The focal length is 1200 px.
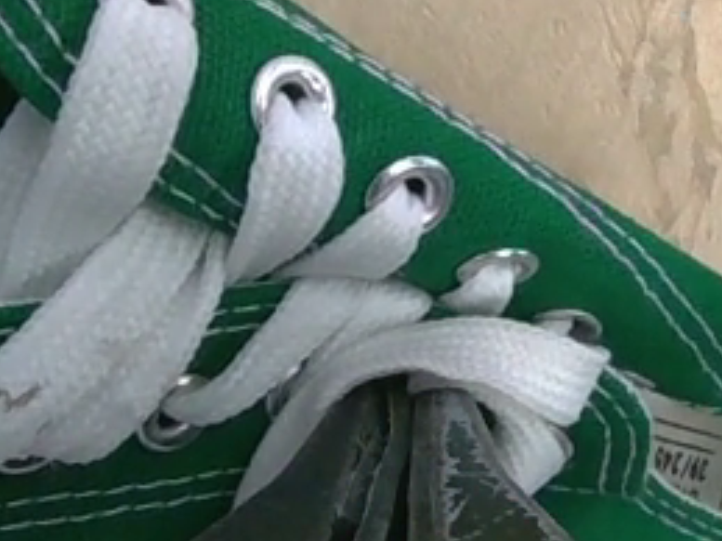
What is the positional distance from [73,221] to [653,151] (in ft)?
0.481

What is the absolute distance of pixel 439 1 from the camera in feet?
0.630

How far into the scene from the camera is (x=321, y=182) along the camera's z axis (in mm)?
117

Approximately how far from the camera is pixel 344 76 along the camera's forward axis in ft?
0.386

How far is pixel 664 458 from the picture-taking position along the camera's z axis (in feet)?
0.540

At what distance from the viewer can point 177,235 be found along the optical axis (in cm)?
11.5

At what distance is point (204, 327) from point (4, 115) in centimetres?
2.8

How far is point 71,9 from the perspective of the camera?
105 millimetres

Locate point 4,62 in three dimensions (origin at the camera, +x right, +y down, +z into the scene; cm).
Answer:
(-3.0, -1.8, 10.4)

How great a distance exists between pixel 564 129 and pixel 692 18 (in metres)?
0.043

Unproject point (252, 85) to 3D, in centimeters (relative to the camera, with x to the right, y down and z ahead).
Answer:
(-1.0, -1.7, 11.3)

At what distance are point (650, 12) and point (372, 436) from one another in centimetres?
13.6

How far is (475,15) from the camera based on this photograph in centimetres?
19.7

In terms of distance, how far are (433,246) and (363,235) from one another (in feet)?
0.033

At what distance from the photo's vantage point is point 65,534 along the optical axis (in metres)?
0.129

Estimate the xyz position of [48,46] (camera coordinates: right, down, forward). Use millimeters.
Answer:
(-26, -19, 104)

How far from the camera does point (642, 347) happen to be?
0.151 meters
